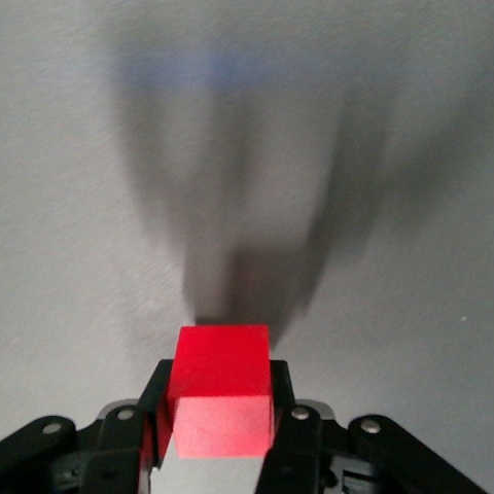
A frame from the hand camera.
Please tell me the depth of the red cube as seen from the camera. No need to be exact.
~5 inches

Could a parallel gripper set to 0.5 inches close around the red cube? Reply YES or NO.
NO

